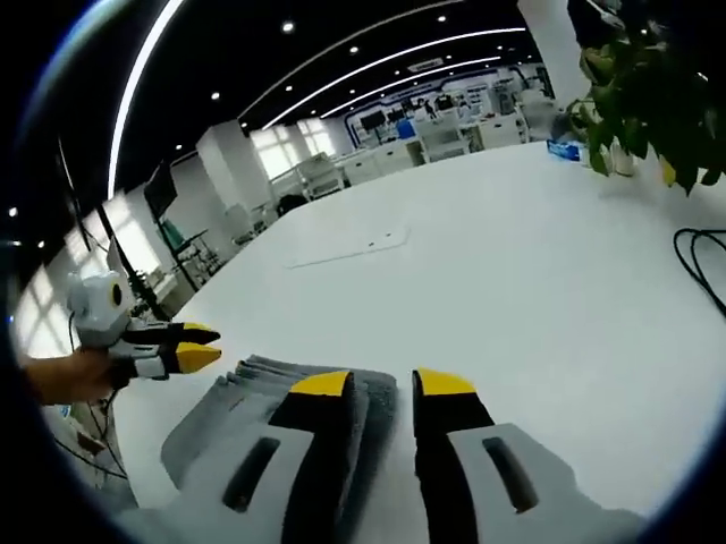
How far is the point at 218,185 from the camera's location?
144.87 inches

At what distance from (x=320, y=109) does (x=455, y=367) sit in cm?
669.6

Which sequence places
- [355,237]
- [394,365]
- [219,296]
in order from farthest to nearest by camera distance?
[219,296], [355,237], [394,365]

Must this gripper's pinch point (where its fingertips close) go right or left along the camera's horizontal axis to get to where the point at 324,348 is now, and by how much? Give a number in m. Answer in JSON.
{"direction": "left", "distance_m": 0.064}

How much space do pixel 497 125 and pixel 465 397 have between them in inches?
101.98

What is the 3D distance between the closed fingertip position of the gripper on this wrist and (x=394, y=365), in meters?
0.071

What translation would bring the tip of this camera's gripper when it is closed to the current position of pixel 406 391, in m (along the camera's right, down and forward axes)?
(0.014, 0.043, 0.039)

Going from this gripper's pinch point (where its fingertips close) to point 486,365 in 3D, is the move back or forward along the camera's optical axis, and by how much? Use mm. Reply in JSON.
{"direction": "forward", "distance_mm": 28}

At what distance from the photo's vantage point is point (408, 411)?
151mm

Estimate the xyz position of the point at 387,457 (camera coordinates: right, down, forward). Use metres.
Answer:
(0.009, 0.129, 0.123)

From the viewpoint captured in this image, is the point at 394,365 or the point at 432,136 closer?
the point at 394,365

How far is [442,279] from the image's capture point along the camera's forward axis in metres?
0.262

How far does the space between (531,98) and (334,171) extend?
8.637 feet

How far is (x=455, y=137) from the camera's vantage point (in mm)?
2180

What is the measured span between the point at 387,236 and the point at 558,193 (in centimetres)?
32.1

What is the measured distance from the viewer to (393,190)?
2.211 ft

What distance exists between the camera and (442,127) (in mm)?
2230

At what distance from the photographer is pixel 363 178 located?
8.787 feet

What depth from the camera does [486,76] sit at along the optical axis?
13.627 feet

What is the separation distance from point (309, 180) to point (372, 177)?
2.639ft

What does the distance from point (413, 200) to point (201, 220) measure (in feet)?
16.245

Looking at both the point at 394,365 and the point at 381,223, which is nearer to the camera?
the point at 394,365

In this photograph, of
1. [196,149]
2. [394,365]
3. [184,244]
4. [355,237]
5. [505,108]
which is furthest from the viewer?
[196,149]

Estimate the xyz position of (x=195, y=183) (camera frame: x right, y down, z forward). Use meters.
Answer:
(-3.744, -1.712, 3.797)

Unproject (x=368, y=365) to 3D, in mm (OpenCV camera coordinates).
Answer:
(-6, 90, 201)

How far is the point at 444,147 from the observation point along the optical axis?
7.327 ft

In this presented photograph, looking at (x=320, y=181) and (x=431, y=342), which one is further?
(x=320, y=181)
